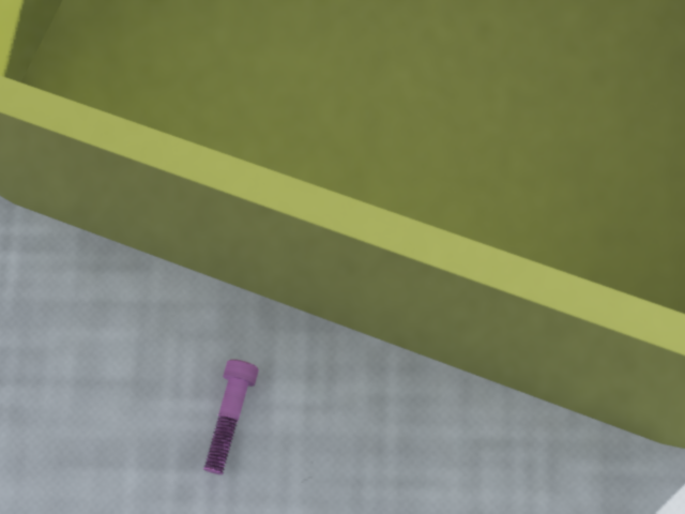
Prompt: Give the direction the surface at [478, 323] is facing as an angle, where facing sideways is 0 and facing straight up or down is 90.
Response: 0°

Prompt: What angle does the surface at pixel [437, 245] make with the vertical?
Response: 90°

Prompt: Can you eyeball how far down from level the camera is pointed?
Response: 71°

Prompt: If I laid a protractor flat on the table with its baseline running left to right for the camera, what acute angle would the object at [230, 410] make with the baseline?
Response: 76°

